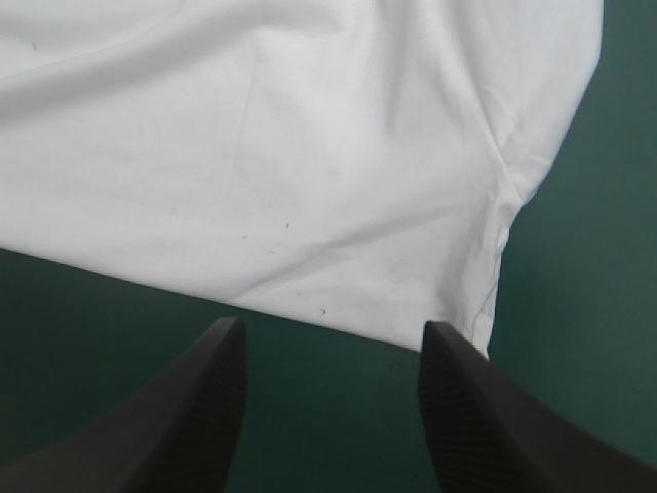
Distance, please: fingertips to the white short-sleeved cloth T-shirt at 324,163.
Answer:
roughly 15.8 centimeters
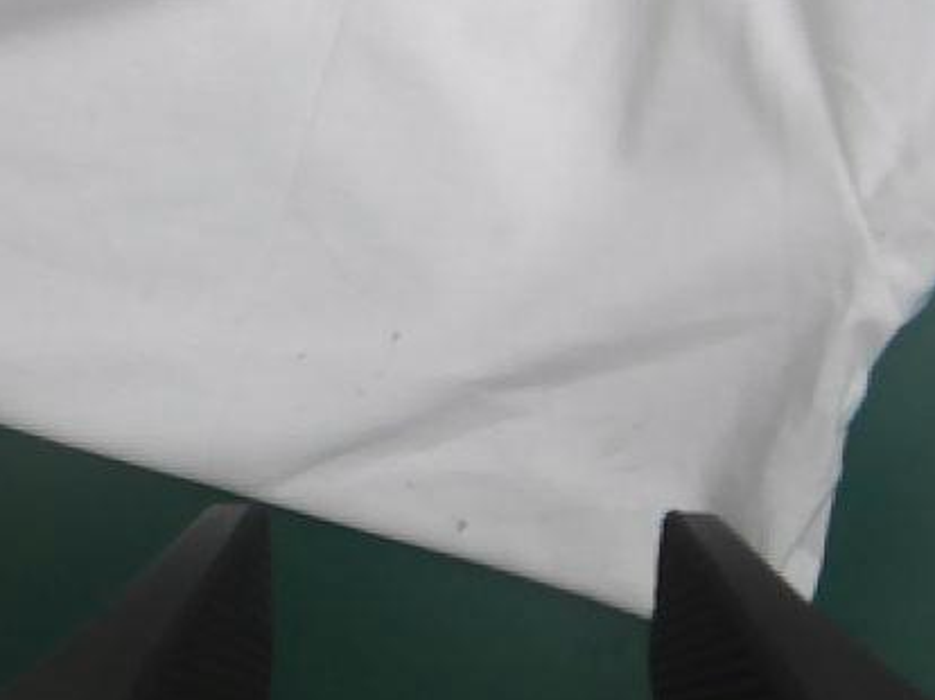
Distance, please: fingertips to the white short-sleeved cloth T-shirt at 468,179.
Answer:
roughly 16.8 centimeters
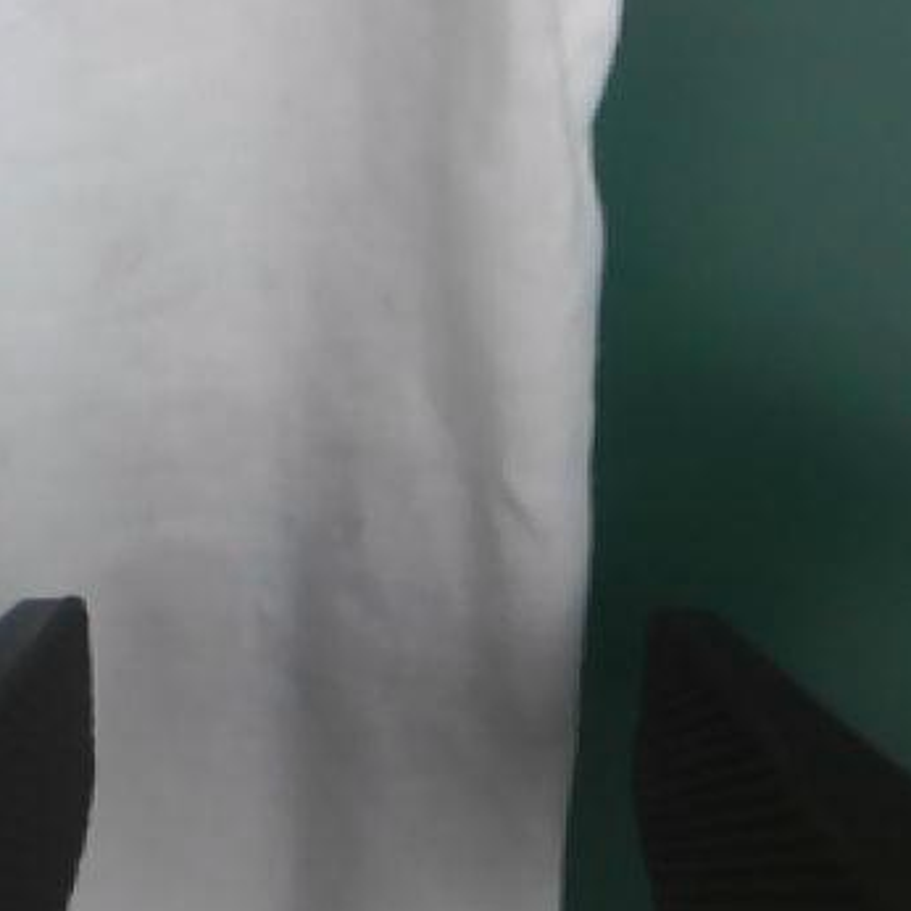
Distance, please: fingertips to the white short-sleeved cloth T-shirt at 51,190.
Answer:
roughly 5.9 centimeters
